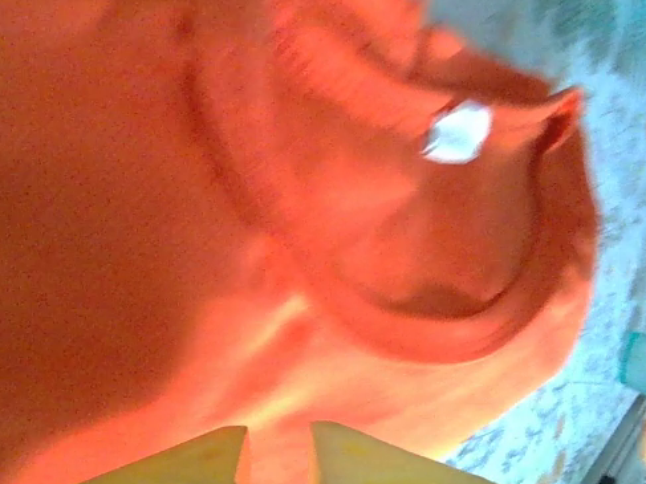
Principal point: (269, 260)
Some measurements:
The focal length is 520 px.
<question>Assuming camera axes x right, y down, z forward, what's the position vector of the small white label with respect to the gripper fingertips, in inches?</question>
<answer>(2.2, -2.9, 2.5)</answer>
